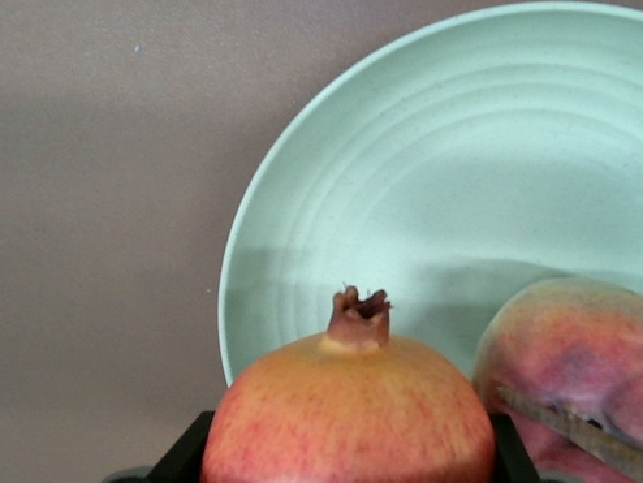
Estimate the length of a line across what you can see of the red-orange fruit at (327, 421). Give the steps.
Real size ≈ 6.8 cm
Endpoints: (212, 421), (490, 421)
Apparent size = 490 - 212 = 278 px
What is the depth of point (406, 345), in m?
0.134
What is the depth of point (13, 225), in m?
0.212
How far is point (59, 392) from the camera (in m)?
0.230
